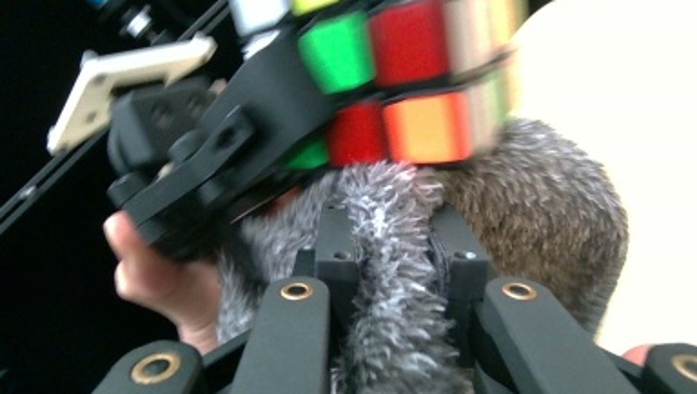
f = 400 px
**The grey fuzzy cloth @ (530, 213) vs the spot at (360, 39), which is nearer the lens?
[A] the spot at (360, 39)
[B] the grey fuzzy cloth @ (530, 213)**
A

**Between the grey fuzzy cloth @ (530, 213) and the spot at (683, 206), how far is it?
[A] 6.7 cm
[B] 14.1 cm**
B

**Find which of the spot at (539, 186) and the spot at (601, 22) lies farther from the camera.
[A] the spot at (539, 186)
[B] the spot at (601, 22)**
B

